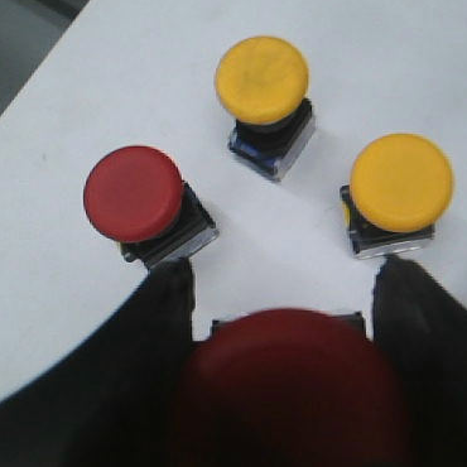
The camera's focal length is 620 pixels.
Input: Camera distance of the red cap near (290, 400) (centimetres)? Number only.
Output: 10.0
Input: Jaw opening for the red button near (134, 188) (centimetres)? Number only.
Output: 3.8
